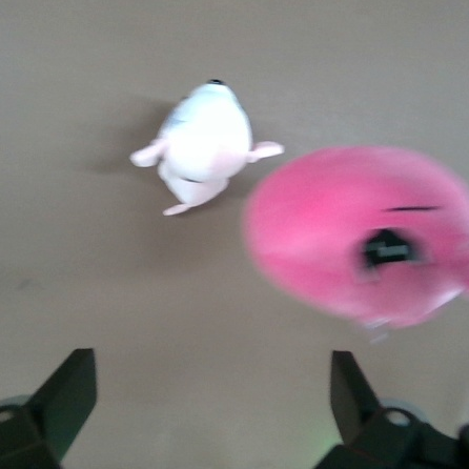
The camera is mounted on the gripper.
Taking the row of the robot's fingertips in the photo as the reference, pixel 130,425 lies below it.
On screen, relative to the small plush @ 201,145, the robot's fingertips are lower.
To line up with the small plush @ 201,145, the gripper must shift left.
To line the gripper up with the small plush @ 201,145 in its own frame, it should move 1.2 in left and 4.6 in up.
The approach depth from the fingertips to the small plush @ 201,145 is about 11.0 in.
